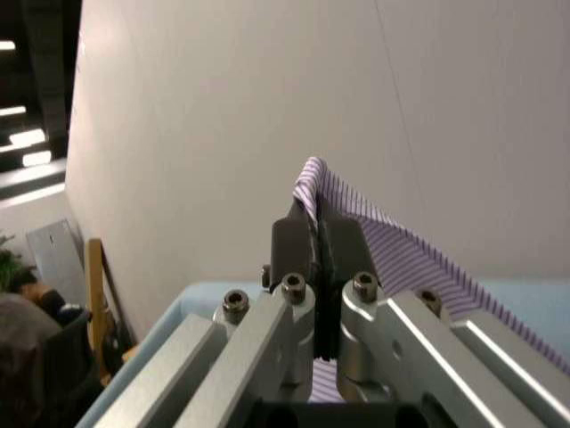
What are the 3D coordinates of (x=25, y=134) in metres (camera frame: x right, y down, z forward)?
(-4.377, -1.043, 4.857)

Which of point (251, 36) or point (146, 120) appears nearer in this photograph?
point (251, 36)

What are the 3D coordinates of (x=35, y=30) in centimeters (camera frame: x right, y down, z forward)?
(-290.6, -163.0, 335.8)

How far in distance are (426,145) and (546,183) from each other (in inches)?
6.69

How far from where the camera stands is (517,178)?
1.404 feet

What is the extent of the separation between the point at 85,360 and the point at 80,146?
1751mm

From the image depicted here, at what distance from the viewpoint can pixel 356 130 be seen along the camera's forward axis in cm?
60.4

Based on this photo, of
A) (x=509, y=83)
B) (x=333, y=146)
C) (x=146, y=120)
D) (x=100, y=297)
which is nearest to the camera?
(x=509, y=83)

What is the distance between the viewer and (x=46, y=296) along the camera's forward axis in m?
2.222

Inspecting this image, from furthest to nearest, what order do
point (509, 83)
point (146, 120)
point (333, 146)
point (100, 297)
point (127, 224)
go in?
1. point (100, 297)
2. point (127, 224)
3. point (146, 120)
4. point (333, 146)
5. point (509, 83)

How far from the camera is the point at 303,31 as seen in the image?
651mm

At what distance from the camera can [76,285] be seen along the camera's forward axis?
3860 mm

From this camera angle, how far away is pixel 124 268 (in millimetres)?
2505

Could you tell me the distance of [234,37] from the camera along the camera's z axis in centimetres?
81.7

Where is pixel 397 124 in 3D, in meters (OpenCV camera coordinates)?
(0.216, -0.129, 0.541)

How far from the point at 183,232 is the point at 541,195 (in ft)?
4.266

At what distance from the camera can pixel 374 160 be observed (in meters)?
0.590

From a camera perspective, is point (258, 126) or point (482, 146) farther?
point (258, 126)

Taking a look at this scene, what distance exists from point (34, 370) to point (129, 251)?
96.0 centimetres

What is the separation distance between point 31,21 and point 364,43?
430.1 cm

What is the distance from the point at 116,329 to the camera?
311.6 cm

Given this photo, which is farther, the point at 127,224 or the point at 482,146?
the point at 127,224

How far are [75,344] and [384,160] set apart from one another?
1.713m
